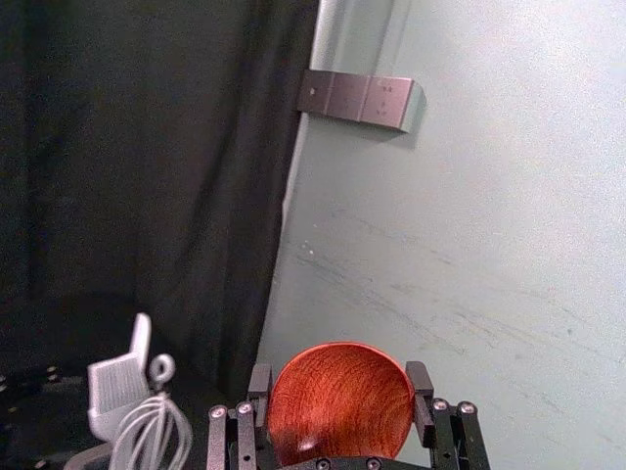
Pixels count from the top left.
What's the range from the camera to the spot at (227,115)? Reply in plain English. I'd say 0.795 metres.
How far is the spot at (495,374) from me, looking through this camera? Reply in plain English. 0.627 metres or so.
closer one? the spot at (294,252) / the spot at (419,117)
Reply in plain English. It looks like the spot at (419,117) is nearer.
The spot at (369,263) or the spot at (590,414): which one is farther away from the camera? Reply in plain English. The more distant is the spot at (369,263).
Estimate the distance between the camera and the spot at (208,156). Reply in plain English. The depth is 0.806 metres.
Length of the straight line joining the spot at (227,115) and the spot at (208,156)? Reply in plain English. I'd say 0.093 metres.
